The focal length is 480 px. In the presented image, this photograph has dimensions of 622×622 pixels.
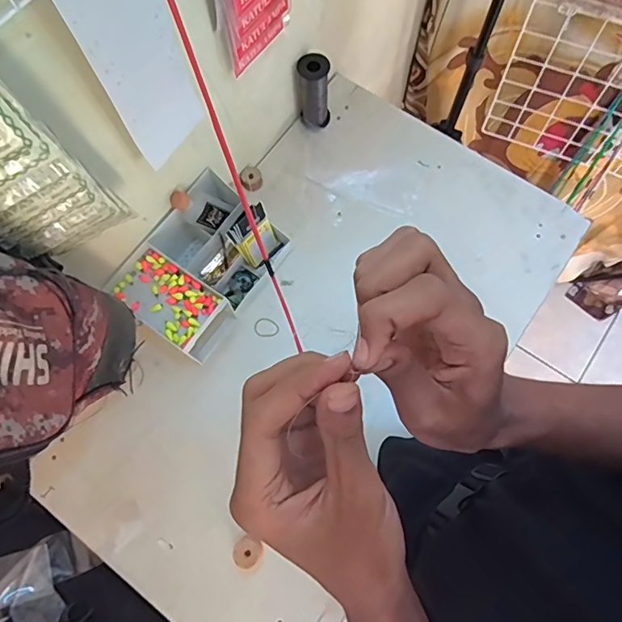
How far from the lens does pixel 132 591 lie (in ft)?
2.005

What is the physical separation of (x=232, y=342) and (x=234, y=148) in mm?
296

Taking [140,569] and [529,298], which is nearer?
[140,569]

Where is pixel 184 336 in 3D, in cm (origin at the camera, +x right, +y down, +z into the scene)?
(-16.5, 3.3, 62.3)

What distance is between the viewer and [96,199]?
0.438 m

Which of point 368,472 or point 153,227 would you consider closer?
point 368,472

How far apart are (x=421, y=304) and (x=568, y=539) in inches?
8.56

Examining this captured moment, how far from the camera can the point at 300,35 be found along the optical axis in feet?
2.241

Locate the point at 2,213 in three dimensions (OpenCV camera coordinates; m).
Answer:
(-0.246, -0.078, 0.380)

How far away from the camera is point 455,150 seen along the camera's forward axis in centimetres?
77.6

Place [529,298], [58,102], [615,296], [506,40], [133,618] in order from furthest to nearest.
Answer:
1. [615,296]
2. [506,40]
3. [529,298]
4. [133,618]
5. [58,102]

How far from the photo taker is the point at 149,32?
430mm

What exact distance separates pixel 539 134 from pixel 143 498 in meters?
1.018

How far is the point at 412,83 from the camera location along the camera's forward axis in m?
1.189

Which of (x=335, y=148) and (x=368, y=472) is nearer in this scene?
(x=368, y=472)

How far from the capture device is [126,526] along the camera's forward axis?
630 millimetres

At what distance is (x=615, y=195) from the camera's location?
1082mm

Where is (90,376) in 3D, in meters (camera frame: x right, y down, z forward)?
(-0.236, 0.069, 0.510)

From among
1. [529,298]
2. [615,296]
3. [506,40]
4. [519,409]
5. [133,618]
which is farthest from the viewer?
[615,296]

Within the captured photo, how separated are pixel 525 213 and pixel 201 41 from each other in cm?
52.1

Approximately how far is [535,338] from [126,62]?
1.302 meters

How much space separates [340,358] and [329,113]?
713 mm

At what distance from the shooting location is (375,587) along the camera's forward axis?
0.214 meters
